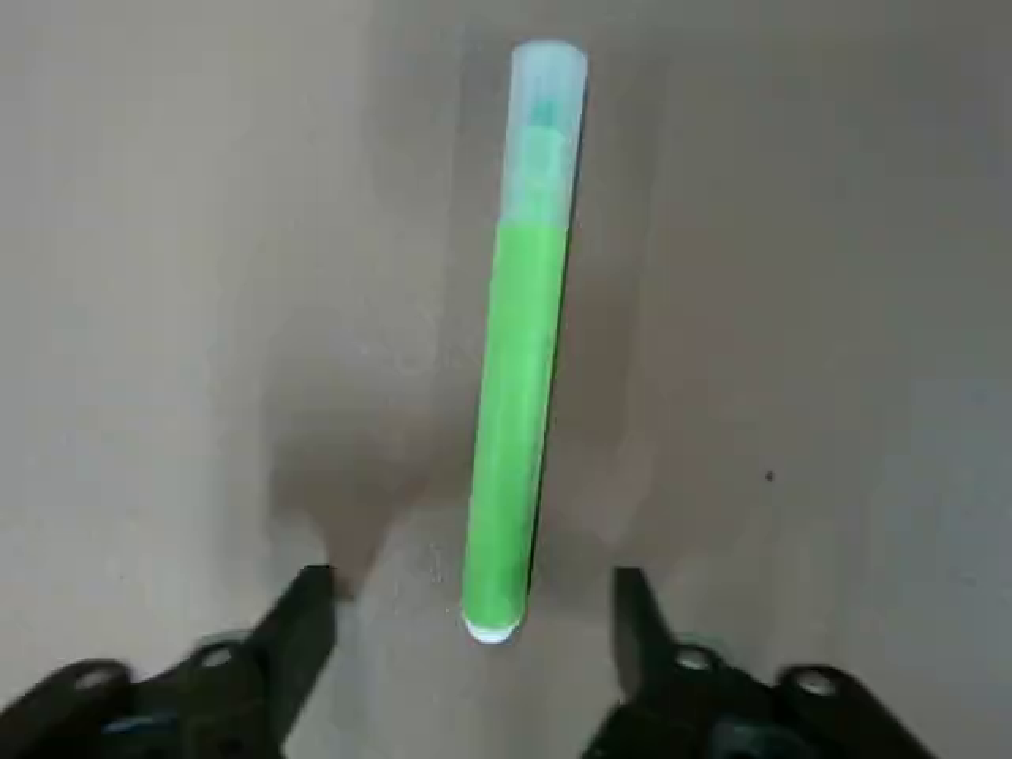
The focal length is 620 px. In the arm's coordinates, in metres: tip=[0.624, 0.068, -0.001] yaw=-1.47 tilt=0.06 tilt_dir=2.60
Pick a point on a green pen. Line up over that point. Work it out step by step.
Green pen: at (549, 70)
Where the gripper would land: (476, 587)
Gap right in the picture: about 0.017 m
Gap up in the picture: about 0.119 m
Picture right, in the arm's axes = (cos(yaw), sin(yaw)) = (cos(-1.47), sin(-1.47)) = (0.101, -0.995)
Picture up, in the arm's axes = (-sin(yaw), cos(yaw)) = (0.995, 0.101)
Move = gap right * picture right + gap up * picture up = 0.017 * (0.101, -0.995) + 0.119 * (0.995, 0.101) = (0.120, -0.005) m
New position = tip + move = (0.624, 0.068) + (0.120, -0.005) = (0.744, 0.063) m
Distance to move = sqrt(0.120^2 + (-0.005)^2) = 0.120 m
Lined up before moving (within 0.02 m)? 0.120 >= 0.02, so no
